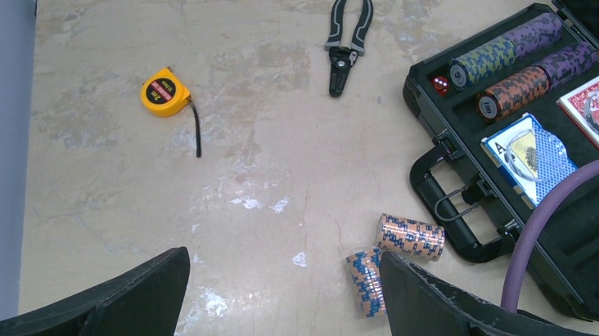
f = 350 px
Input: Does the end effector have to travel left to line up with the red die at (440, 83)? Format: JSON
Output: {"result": false}
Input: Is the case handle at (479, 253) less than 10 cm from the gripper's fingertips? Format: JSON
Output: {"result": false}
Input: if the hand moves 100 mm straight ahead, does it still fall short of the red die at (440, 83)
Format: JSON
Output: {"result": true}
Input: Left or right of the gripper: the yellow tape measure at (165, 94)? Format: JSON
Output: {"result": "left"}
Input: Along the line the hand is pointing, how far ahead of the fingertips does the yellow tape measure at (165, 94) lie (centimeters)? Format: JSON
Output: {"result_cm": 32.9}
